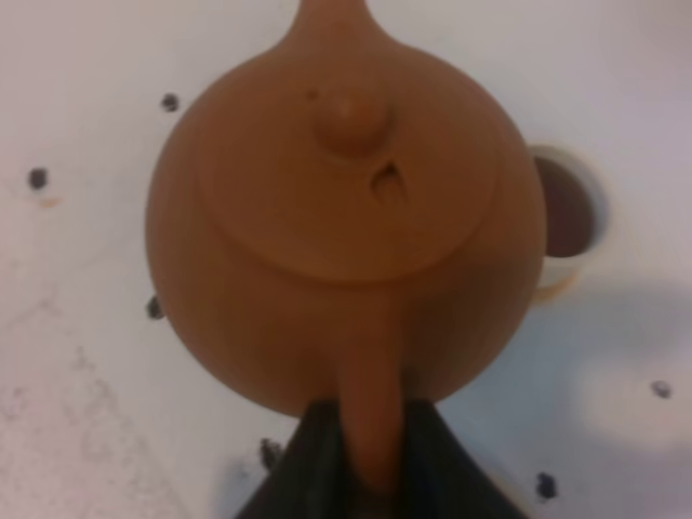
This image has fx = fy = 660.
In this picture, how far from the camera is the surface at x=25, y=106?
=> 0.276 meters.
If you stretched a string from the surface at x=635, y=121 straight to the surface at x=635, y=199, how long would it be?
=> 0.044 meters.
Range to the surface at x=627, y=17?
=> 0.356 meters.
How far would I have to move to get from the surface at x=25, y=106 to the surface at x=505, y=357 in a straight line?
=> 0.226 meters.
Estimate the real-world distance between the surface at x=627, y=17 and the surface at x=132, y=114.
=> 0.261 meters.
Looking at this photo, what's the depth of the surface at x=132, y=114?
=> 0.284 meters.
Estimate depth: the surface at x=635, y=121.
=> 0.333 meters.
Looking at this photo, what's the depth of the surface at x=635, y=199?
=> 0.317 meters.
